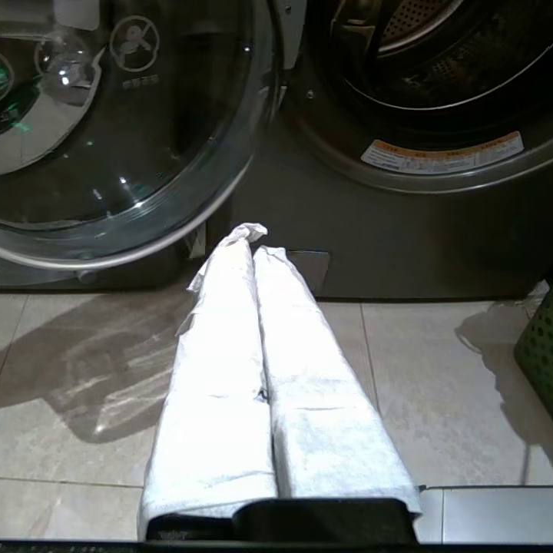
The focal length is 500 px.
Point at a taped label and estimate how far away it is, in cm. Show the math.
Location: (418, 162)
Edges: (362, 159), (522, 150)
Size in pixels = √((522 − 362)² + (159 − 150)²) = 160 px
Actual size ≈ 24.1 cm
Depth = focal length × actual size / size in pixels = 500 × 24.1 / 160 = 75.3 cm
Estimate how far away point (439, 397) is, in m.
0.873
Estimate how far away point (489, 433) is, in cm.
83.2
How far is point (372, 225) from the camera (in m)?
0.841
